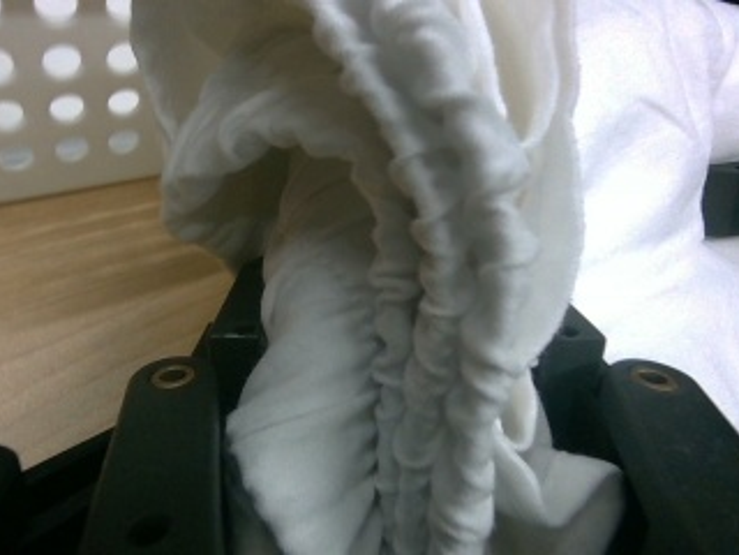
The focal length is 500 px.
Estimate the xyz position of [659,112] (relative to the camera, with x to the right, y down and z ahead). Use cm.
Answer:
(7.5, -4.3, 13.4)

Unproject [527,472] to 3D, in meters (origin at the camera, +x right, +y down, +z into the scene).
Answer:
(0.020, 0.025, 0.066)

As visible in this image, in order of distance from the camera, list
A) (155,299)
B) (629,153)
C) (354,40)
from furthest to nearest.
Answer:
(155,299)
(629,153)
(354,40)

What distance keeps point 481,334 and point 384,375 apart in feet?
0.05

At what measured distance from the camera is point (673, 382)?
0.243 ft

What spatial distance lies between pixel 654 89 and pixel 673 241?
0.04 meters

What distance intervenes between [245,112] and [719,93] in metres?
0.16

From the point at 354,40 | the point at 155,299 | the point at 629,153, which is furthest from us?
the point at 155,299

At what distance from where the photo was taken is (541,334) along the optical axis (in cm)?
6.4

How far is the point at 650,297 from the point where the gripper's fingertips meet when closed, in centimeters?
6.7

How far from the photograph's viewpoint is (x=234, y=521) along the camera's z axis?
0.206ft

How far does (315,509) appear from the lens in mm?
65

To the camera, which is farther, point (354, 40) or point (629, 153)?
point (629, 153)

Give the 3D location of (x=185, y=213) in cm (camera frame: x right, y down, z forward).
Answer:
(-3.2, -1.1, 8.5)

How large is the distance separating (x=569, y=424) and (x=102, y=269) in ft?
0.44

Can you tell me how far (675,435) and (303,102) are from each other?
63 mm

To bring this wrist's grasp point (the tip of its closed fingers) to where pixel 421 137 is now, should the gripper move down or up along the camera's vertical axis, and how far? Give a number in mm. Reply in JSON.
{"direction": "up", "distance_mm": 22}

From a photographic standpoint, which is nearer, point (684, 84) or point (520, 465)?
point (520, 465)

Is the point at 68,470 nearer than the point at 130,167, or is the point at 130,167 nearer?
the point at 68,470

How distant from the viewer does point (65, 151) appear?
0.457 feet

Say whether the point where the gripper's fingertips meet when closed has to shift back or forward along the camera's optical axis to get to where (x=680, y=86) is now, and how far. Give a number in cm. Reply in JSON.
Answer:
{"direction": "forward", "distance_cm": 2.6}

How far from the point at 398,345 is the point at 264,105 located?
38 millimetres

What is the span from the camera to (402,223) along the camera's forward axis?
64 millimetres

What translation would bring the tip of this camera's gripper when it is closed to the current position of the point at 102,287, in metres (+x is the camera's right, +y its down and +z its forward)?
(-0.083, -0.003, 0.033)

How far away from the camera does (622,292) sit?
12.2cm

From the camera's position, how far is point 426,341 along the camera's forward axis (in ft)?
0.20

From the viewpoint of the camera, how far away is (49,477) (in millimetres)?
62
